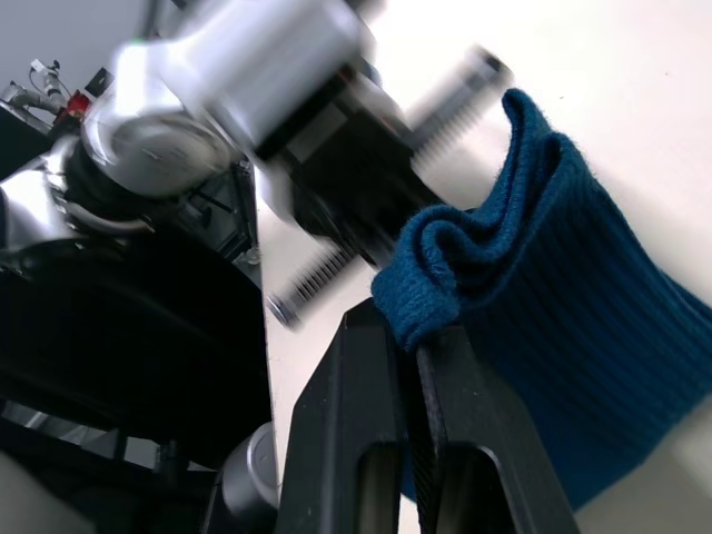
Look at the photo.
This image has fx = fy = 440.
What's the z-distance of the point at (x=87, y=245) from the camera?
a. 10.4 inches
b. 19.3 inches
a.
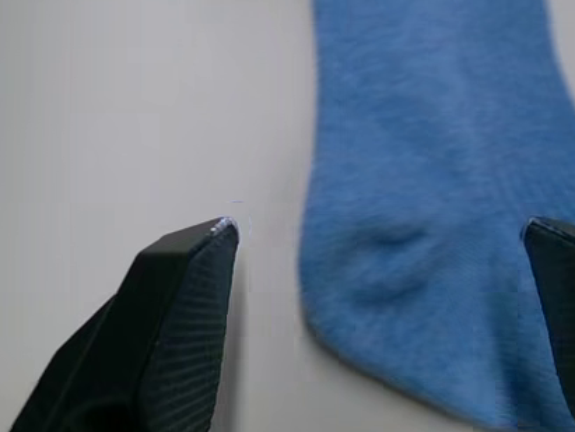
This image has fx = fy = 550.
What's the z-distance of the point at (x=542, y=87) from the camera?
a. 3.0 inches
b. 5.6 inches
b.
